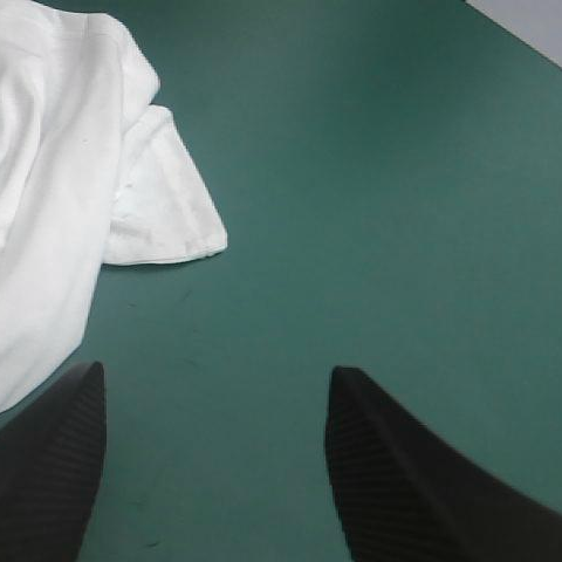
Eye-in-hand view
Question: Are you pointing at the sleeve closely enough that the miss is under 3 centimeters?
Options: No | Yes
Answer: No

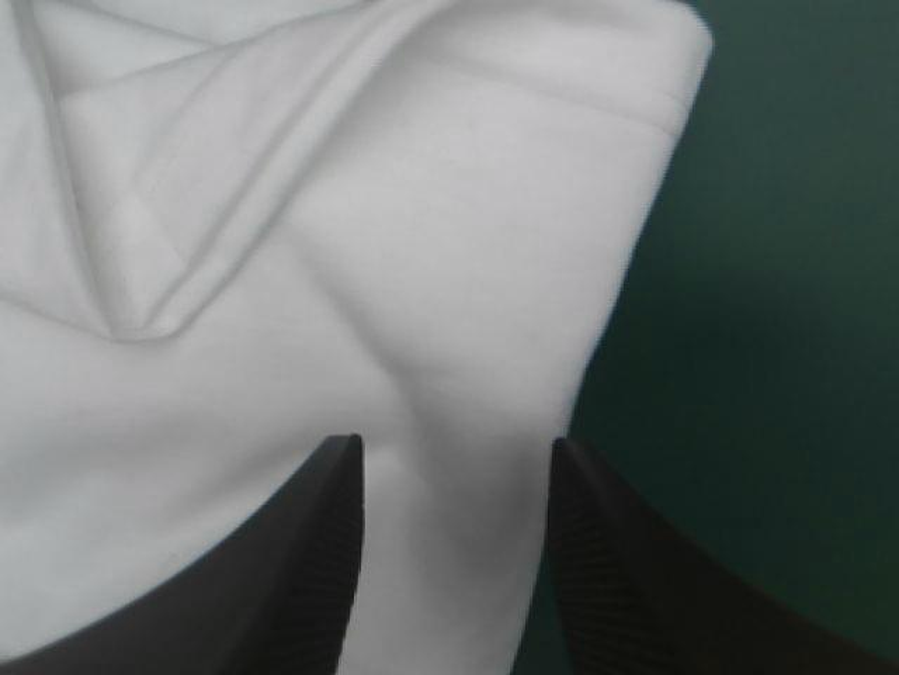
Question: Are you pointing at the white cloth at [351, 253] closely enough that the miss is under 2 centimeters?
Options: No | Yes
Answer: No

